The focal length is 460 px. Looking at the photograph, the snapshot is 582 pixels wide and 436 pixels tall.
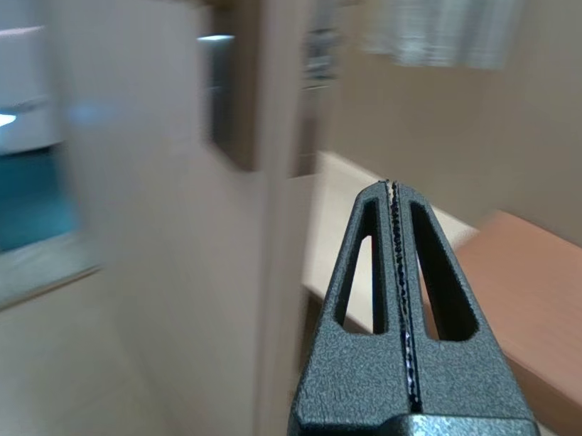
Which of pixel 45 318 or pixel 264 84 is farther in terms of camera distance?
pixel 45 318

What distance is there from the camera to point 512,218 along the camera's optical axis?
1036 millimetres

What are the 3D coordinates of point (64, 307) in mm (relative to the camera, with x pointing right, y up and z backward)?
(-656, -263, -1423)

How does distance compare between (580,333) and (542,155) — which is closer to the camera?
(580,333)

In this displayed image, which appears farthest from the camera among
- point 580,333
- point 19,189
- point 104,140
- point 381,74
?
point 19,189

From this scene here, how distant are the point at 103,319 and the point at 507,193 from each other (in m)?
1.173

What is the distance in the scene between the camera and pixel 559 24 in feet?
2.851

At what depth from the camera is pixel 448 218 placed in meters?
1.192

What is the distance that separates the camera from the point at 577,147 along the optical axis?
3.049 feet

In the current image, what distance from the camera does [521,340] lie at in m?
0.732

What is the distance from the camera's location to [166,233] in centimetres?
77.3

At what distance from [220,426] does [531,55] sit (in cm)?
95.9

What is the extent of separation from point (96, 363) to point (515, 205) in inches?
45.55

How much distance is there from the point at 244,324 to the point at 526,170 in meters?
0.790

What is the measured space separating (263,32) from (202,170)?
225 mm

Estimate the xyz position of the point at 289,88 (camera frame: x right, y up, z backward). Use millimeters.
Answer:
(0, 109, -392)

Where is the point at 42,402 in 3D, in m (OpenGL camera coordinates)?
(-0.595, -0.449, -1.181)

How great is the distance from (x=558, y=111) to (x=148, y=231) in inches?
34.25

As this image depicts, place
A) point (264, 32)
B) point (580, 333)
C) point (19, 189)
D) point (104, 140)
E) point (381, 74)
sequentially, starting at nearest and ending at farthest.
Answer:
1. point (264, 32)
2. point (580, 333)
3. point (104, 140)
4. point (381, 74)
5. point (19, 189)

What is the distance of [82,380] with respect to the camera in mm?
1234

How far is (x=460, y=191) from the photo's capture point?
1173 mm

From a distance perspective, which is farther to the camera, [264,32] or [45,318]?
[45,318]

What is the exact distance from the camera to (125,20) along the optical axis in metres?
0.648
